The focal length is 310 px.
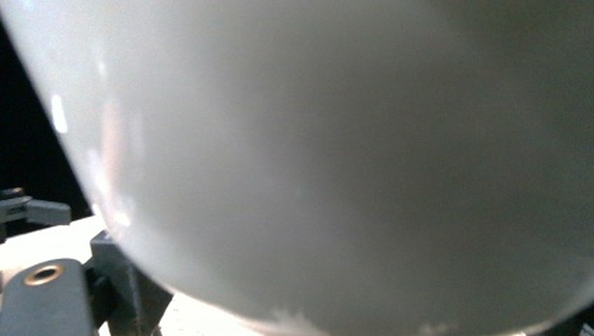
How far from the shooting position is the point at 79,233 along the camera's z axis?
42.0cm

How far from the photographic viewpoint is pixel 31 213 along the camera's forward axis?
32.8cm

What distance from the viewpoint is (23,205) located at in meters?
0.323

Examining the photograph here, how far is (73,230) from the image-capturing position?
0.422 metres

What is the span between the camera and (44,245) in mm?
397
